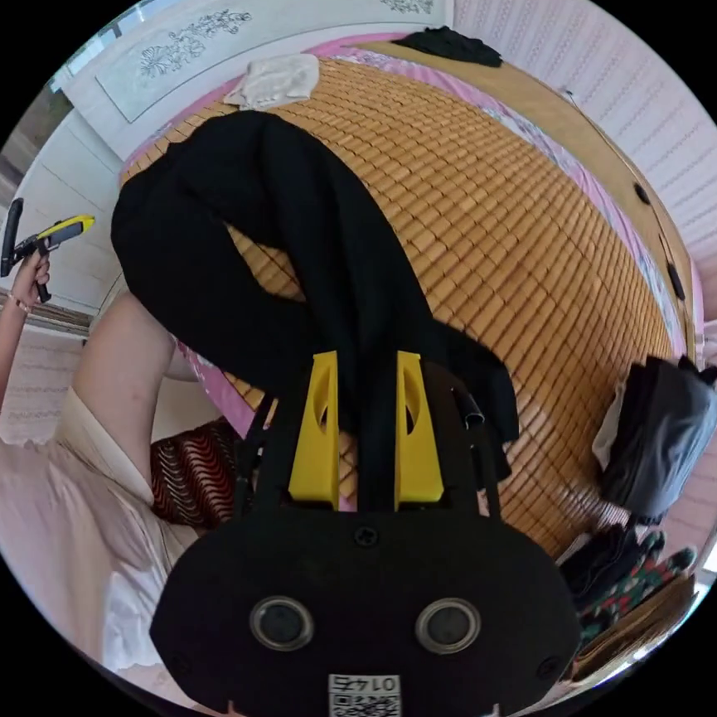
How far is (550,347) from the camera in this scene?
0.295 metres

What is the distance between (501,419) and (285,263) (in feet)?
1.191

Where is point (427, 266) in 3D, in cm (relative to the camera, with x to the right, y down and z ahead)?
(9.8, -13.2, 31.0)

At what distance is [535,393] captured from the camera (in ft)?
0.938

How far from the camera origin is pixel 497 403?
263 mm

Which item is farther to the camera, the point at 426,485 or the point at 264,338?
the point at 264,338

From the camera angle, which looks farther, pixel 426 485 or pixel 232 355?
pixel 232 355

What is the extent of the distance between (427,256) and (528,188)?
1.059ft

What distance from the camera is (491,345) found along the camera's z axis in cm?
29.6

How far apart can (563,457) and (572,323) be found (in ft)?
0.764

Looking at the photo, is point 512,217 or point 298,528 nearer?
point 298,528

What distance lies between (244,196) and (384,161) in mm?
251

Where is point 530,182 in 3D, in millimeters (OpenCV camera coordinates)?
(364, -375, 324)

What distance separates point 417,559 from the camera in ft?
0.129

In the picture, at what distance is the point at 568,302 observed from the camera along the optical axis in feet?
0.986

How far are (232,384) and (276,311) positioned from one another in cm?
11.9

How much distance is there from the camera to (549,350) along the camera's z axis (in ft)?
0.966

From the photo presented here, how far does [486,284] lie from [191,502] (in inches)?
24.53

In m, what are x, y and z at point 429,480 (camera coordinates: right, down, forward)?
(0.021, 0.036, 0.062)

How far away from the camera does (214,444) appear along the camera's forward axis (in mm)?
434

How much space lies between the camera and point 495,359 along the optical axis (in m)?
0.280
